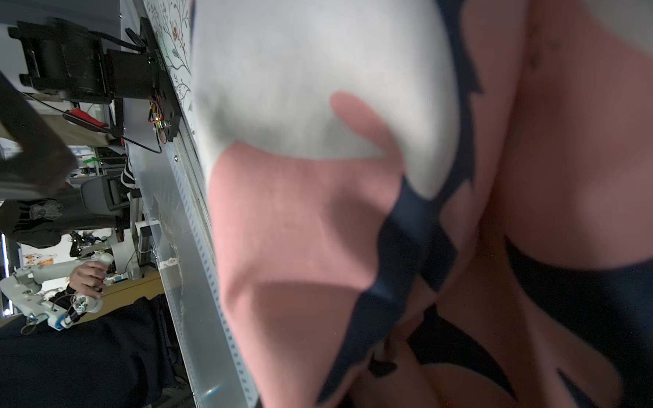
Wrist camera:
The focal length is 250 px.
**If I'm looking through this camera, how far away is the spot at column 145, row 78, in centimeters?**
37.1 centimeters

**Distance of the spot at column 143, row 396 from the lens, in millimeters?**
843 millimeters

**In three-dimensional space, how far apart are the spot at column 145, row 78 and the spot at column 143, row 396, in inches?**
40.7 inches

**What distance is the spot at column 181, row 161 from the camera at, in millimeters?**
387 millimeters

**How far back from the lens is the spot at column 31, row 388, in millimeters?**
669 millimeters

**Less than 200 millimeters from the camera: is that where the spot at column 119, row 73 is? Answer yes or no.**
no

